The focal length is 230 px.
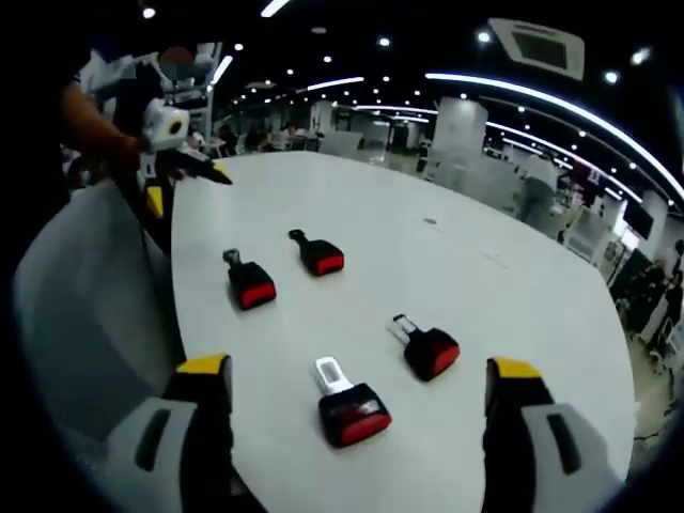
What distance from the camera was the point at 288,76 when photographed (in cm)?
405.2

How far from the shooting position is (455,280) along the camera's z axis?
0.367 metres

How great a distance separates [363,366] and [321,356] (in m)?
0.045

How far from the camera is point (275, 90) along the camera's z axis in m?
4.603

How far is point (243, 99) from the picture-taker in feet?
14.351

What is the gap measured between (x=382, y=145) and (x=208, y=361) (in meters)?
6.277

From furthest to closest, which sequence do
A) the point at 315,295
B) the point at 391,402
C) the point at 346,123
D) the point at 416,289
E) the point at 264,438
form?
the point at 346,123 → the point at 416,289 → the point at 315,295 → the point at 391,402 → the point at 264,438

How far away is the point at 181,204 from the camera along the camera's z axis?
539 mm

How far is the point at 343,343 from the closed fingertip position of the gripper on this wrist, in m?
0.114

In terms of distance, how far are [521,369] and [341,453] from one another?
0.485 feet

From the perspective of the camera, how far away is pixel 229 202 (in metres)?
0.568

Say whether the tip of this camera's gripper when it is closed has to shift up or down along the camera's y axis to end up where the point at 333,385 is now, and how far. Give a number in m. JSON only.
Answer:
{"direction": "down", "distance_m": 0.053}

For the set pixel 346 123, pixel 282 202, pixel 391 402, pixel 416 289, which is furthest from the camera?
pixel 346 123

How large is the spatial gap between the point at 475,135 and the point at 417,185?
4.389m

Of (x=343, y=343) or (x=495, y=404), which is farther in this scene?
(x=343, y=343)

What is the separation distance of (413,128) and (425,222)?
5.816 m

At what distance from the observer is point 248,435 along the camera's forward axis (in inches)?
5.16

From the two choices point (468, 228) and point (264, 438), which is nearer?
point (264, 438)

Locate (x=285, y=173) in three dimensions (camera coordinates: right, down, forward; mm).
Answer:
(-285, -393, 929)

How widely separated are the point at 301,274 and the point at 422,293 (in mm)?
184

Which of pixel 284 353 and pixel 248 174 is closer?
pixel 284 353

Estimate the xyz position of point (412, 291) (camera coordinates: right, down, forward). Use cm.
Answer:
(9.4, 4.5, 32.7)

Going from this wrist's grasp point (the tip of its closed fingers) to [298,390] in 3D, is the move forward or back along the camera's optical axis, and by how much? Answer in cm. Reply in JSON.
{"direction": "forward", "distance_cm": 5.4}

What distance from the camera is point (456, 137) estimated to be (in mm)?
4012

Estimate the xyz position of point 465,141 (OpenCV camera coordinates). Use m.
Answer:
(2.517, -2.601, 3.928)

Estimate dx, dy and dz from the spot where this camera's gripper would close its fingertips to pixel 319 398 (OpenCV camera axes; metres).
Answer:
(-0.032, 0.062, 0.051)

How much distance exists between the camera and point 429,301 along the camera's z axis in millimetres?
311
